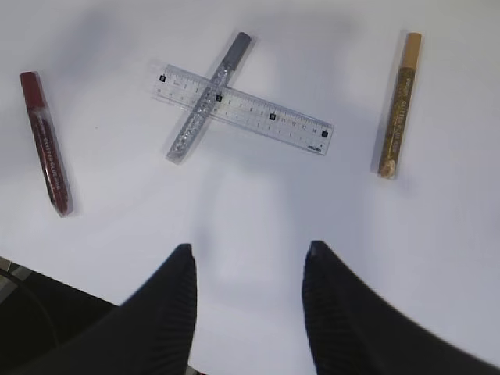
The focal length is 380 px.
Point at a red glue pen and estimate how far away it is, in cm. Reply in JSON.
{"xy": [46, 141], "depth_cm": 33.5}
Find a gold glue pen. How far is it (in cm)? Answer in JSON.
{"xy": [400, 102], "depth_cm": 33.8}
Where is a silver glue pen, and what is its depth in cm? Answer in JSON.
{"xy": [208, 97], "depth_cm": 34.3}
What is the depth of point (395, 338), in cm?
6.9
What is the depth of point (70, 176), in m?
0.346
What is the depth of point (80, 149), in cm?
34.8
